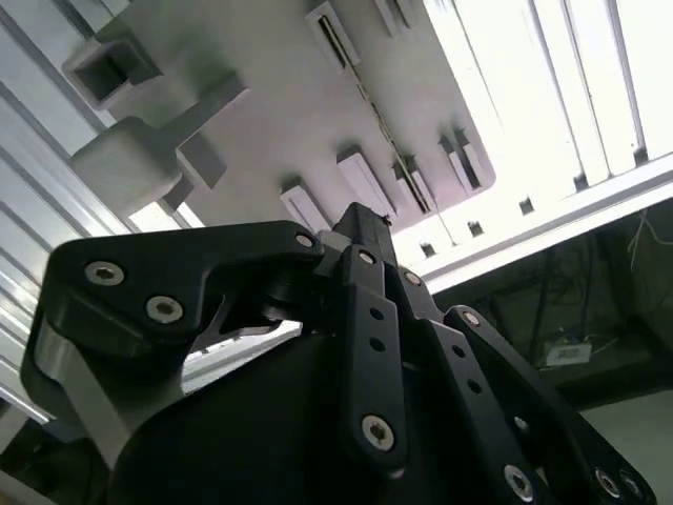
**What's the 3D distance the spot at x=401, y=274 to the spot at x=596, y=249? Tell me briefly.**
roughly 53.6 inches

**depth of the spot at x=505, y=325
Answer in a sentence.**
It's about 56.1 inches away.

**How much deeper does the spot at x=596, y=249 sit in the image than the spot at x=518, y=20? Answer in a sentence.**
That's about 39.6 inches.

